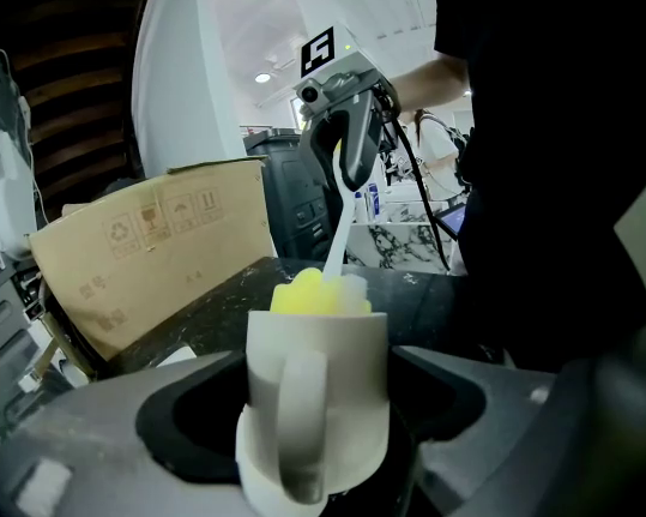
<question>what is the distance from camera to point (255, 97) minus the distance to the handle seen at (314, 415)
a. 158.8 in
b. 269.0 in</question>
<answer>a</answer>
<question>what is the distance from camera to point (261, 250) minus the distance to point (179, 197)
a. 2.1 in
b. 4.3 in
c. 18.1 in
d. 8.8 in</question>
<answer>d</answer>
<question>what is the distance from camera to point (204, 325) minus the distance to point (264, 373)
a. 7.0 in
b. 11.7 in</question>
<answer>a</answer>
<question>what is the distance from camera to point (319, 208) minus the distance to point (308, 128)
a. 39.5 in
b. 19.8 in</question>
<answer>a</answer>
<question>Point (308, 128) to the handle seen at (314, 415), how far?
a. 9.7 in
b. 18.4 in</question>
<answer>a</answer>
